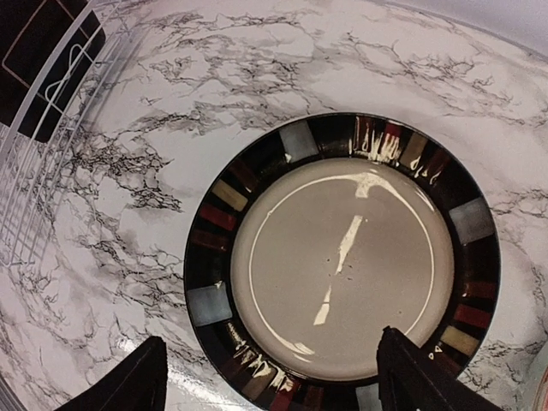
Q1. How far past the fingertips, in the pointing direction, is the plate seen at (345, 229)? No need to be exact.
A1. Around 4 in to go.

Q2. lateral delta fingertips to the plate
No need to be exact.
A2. Best guess: 2 in right.

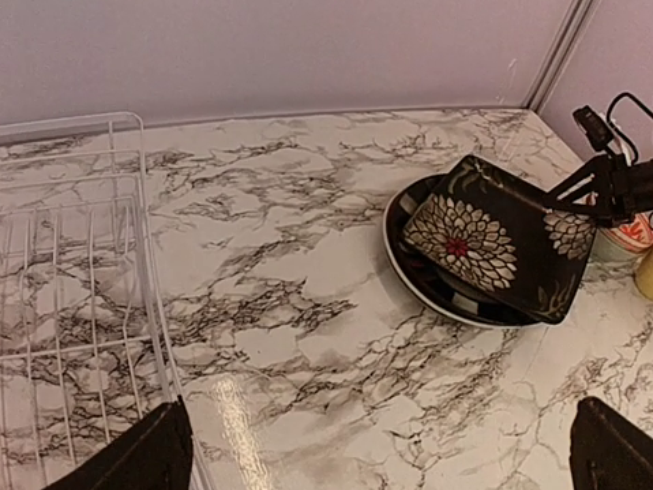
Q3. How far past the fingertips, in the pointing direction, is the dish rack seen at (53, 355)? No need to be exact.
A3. Around 6 in to go.

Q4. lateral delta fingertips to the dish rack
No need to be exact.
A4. Best guess: 11 in left.

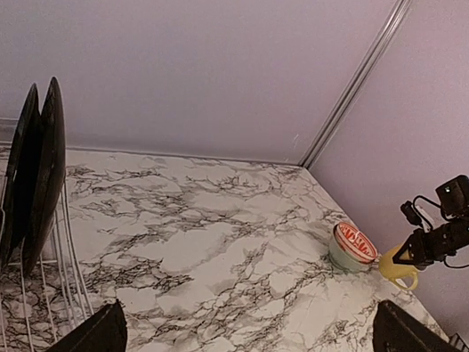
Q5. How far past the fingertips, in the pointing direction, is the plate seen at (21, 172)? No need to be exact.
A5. Around 5 in to go.

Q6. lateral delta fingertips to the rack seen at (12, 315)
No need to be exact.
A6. Best guess: 11 in left.

